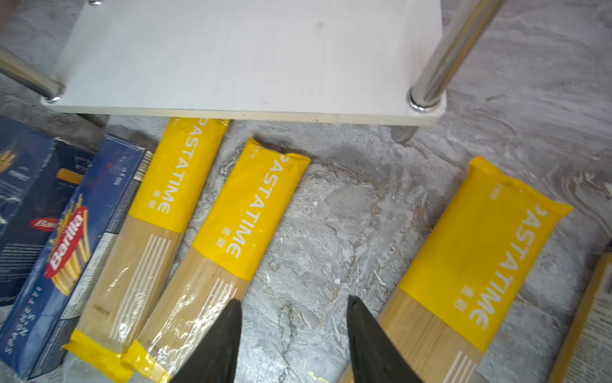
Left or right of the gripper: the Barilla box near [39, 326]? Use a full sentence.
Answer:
The lateral correction needed for the Barilla box near [39, 326] is to the left.
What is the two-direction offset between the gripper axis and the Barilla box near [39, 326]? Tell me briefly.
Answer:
It's 0.29 m left and 0.15 m down.
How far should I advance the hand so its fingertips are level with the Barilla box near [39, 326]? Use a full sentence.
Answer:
Depth-wise, along the approach, the Barilla box near [39, 326] lies in front of the fingers by 0.09 m.
